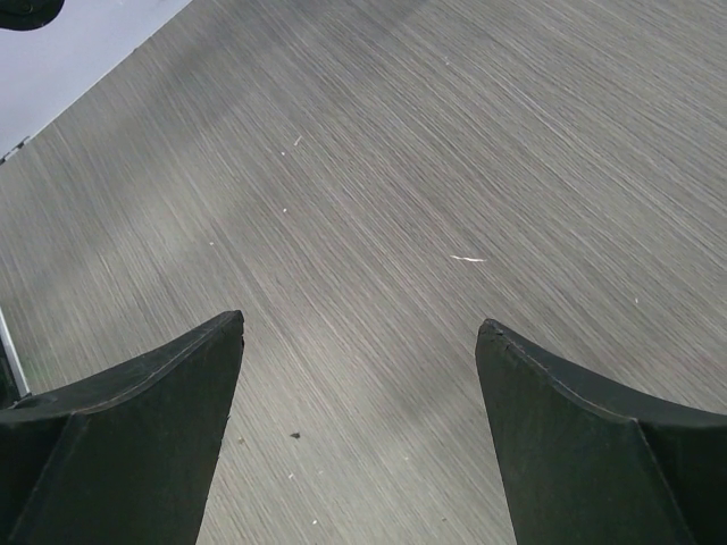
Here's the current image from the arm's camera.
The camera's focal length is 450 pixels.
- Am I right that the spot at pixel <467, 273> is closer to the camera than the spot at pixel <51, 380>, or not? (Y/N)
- Y
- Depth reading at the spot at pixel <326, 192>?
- ~373 mm
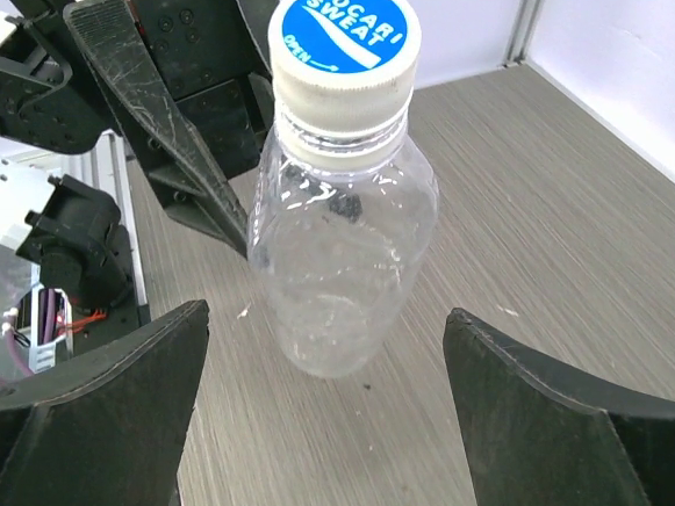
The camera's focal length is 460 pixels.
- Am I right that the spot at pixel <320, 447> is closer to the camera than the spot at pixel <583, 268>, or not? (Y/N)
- Y
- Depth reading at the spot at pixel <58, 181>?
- ~413 mm
